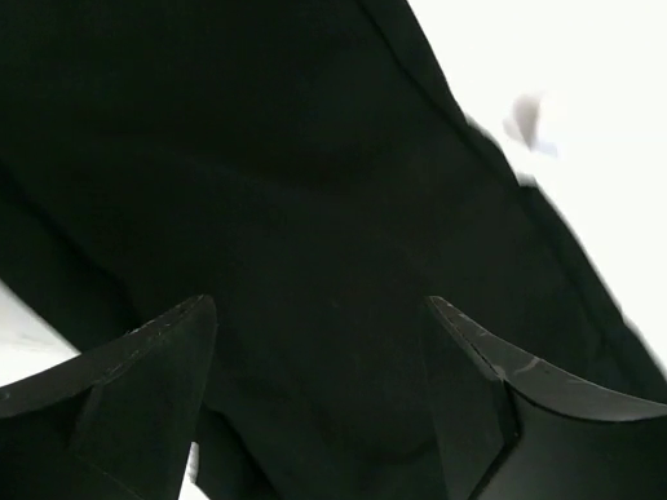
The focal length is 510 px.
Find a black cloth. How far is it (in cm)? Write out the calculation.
Position in the image: (175, 116)
Endpoints: (64, 335), (442, 75)
Size in pixels = sqrt((442 - 64)**2 + (335 - 75)**2) = 459 px
Physical size ~ 23.7 cm
Distance = focal length * physical size / size in pixels = 510 * 23.7 / 459 = 26.3 cm
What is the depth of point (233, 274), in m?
0.26
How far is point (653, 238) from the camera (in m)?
0.36
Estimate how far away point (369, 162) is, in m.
0.27
